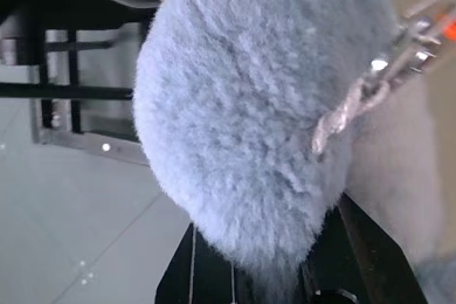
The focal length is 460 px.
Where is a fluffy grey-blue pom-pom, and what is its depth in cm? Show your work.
Pixel: (257, 46)
Endpoints: (138, 60), (318, 117)
Size in the image = √((318 - 138)² + (117 - 60)²) = 189 px
Real size ≈ 3.0 cm
Depth = focal length × real size / size in the image = 460 × 3.0 / 189 = 7.3 cm
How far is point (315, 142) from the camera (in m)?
0.07
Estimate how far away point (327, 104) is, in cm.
6.9
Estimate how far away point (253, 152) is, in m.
0.07
